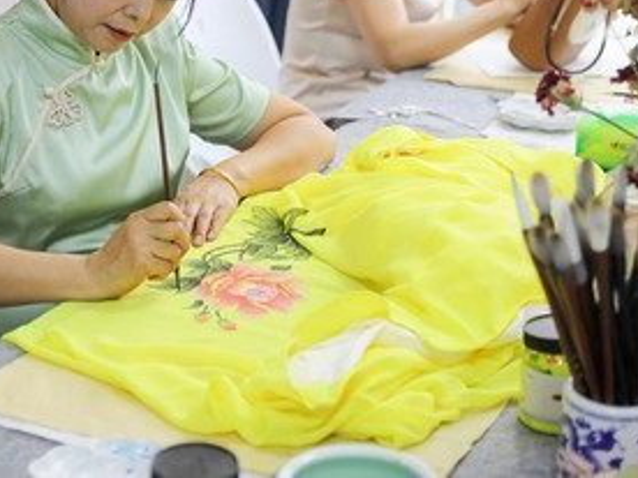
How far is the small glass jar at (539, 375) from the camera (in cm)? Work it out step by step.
Opposite edges: (548, 313), (540, 433)
True size ≈ 9.7 cm
Size in pixels = sqrt((548 - 540)^2 + (433 - 313)^2) = 120 px
Focal length ≈ 1410 px
Distance = focal length * true size / size in pixels = 1410 * 9.7 / 120 = 114.0 cm
